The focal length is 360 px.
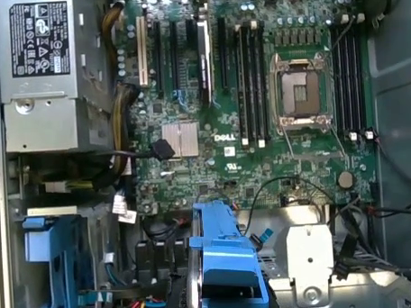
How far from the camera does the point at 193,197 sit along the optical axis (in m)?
0.453

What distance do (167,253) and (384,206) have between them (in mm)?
276

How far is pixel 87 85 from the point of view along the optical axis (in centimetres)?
33.1

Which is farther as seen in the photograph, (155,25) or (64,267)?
(155,25)

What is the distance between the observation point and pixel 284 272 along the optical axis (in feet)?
1.274

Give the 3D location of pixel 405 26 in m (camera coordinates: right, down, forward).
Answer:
(0.215, -0.138, 0.389)

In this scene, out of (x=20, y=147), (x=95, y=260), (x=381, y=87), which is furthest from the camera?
(x=381, y=87)

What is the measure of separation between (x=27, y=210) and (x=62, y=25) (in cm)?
17.4

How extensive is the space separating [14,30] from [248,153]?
11.58 inches

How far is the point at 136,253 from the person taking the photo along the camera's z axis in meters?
0.376

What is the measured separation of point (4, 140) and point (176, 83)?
8.49 inches

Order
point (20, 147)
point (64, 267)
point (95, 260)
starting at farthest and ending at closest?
point (64, 267)
point (95, 260)
point (20, 147)

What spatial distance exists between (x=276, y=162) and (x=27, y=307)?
323 millimetres

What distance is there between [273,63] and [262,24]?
5.1 centimetres

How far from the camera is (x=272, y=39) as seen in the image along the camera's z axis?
1.508ft

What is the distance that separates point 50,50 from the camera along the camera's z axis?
0.983 feet

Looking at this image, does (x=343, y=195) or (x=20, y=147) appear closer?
(x=20, y=147)

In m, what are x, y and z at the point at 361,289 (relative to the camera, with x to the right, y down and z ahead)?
(0.163, 0.142, 0.376)

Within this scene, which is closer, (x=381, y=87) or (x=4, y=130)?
(x=4, y=130)

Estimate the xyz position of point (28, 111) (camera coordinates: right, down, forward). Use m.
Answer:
(-0.154, -0.037, 0.300)

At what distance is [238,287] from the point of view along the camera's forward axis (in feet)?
0.381

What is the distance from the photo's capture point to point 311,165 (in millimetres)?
462

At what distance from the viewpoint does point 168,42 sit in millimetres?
452
